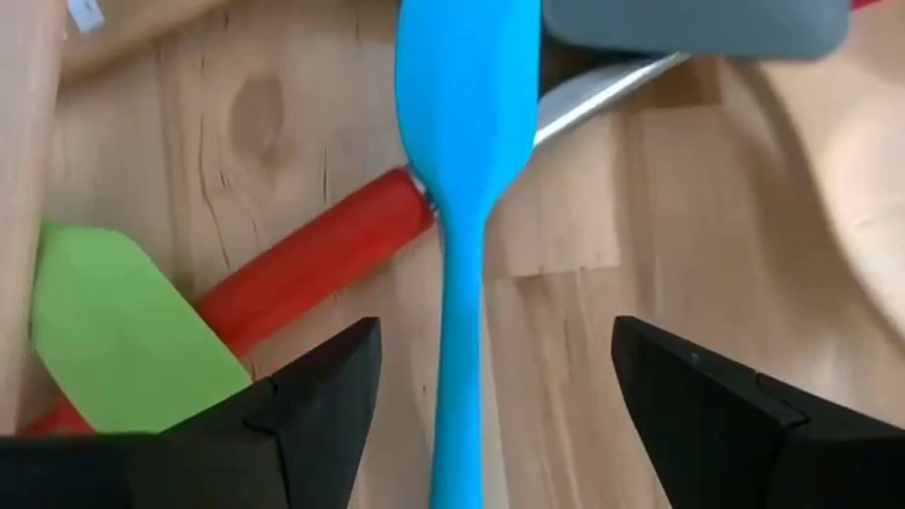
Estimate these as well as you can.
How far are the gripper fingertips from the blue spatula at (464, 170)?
0.045 meters, roughly.
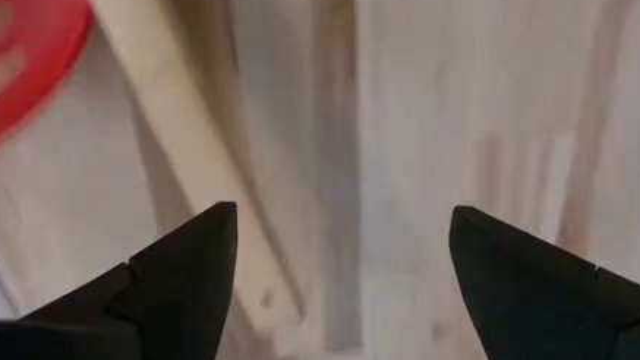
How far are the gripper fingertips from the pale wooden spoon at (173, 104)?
0.075 meters, roughly.
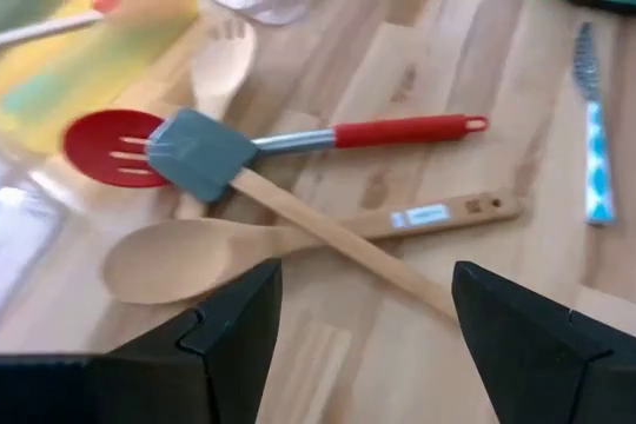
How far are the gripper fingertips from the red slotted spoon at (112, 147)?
0.284 meters, roughly.
